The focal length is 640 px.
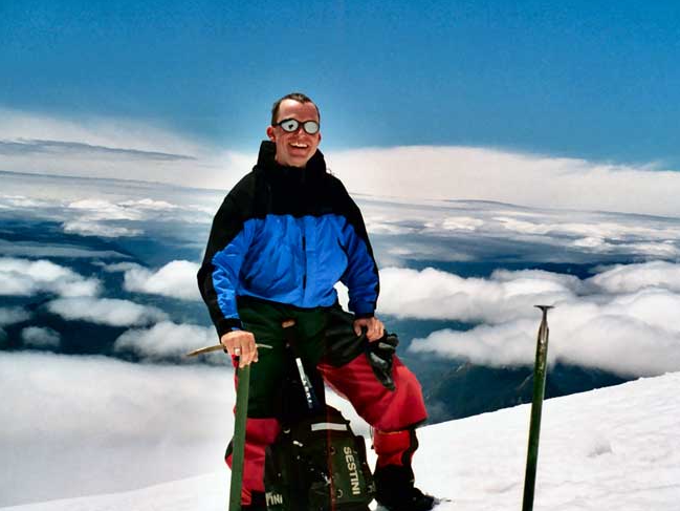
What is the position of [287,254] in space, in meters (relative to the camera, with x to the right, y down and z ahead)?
(-0.33, -0.01, 4.04)

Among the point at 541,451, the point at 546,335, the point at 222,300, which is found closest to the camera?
the point at 546,335

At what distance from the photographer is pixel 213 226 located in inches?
155

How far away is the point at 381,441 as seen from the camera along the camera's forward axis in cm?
427

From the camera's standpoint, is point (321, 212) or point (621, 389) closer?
point (321, 212)

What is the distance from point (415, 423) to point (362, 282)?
102cm

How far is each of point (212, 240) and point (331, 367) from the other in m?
1.20

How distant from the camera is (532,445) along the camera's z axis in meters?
2.93

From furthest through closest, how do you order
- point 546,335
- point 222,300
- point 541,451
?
point 541,451 → point 222,300 → point 546,335

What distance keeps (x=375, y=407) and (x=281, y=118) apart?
1.99 m

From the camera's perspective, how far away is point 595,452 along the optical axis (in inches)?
198

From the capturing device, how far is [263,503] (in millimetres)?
3847

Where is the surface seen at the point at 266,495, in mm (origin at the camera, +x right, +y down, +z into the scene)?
(-461, 1509, 4027)

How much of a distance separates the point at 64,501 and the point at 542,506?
3.87 m

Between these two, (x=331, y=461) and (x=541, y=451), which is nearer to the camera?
(x=331, y=461)

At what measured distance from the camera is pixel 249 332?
12.8 feet

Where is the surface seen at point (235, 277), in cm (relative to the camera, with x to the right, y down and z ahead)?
(-64, 14, 394)

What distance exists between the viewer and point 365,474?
414cm

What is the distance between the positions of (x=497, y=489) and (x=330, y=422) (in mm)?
1393

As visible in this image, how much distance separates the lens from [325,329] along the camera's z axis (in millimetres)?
4315

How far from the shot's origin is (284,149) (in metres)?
4.15

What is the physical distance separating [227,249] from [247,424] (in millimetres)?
1062
